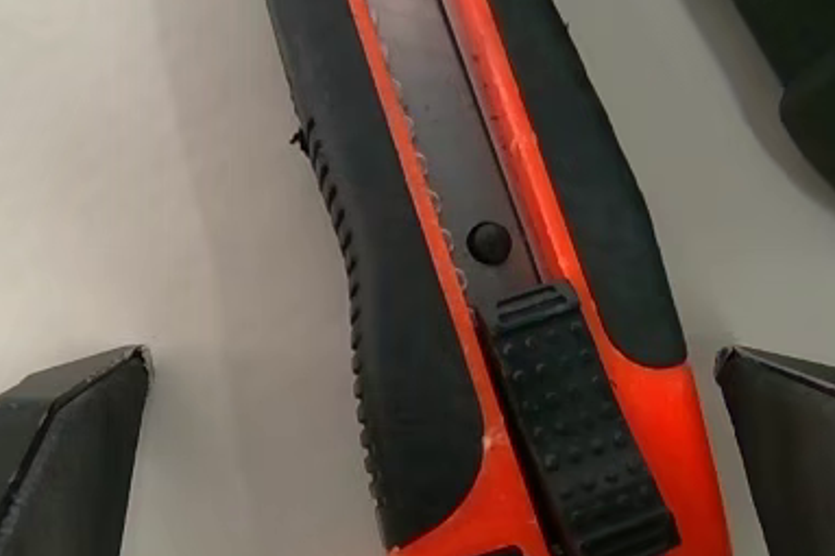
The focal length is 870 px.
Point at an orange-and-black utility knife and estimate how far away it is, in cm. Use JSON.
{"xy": [539, 461], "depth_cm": 8.4}
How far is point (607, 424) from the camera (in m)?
0.085
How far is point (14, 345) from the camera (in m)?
0.101
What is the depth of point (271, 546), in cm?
9.8
